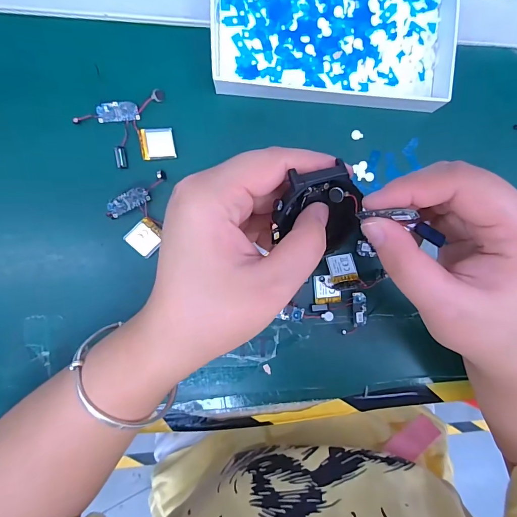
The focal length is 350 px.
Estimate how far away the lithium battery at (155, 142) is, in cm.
25.6
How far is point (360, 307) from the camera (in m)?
0.287
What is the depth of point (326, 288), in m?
0.280
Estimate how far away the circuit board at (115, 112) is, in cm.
25.0
